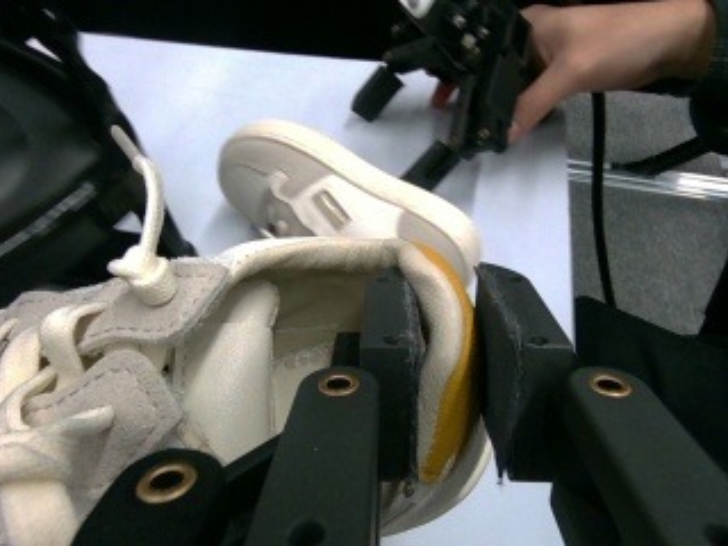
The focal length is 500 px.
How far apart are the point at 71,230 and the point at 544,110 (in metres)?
0.28

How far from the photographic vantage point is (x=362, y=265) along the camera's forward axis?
11.7 cm

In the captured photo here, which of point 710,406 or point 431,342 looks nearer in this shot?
point 431,342

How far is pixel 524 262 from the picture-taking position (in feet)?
0.98

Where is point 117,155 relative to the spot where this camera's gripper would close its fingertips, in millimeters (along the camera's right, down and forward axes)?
(-122, -57, 105)

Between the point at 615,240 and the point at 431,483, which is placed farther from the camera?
the point at 615,240

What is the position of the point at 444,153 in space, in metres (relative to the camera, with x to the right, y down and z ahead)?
(0.051, -0.075, 0.309)

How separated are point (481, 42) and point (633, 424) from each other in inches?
11.19

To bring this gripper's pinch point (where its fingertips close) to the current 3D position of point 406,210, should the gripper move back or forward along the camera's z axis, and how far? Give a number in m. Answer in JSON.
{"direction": "forward", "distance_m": 0.133}

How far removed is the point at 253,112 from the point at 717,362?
1.301 feet

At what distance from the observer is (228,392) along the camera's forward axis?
3.88 inches

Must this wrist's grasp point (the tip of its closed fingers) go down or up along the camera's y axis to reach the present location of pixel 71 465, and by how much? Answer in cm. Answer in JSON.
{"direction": "down", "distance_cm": 2.4}

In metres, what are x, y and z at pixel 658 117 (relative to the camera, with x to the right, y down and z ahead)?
(0.890, -0.471, 1.421)

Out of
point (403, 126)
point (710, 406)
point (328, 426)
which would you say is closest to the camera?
point (328, 426)

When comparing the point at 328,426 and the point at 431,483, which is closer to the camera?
the point at 328,426

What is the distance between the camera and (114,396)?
0.287ft

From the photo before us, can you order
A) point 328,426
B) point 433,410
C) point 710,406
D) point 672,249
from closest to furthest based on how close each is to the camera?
point 328,426 < point 433,410 < point 710,406 < point 672,249

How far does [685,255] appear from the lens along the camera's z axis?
3.655ft

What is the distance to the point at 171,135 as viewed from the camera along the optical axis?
392mm

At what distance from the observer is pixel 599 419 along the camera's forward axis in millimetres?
60

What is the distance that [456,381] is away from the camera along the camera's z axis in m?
0.09

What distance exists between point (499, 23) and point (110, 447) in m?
0.29

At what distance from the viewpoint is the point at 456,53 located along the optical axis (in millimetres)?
302

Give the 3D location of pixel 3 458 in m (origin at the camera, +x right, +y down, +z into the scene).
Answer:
(-0.055, 0.028, 0.080)

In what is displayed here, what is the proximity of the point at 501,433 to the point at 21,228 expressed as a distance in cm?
18.5

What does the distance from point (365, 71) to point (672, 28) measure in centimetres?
24.0

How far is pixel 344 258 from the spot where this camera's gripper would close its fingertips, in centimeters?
2.5
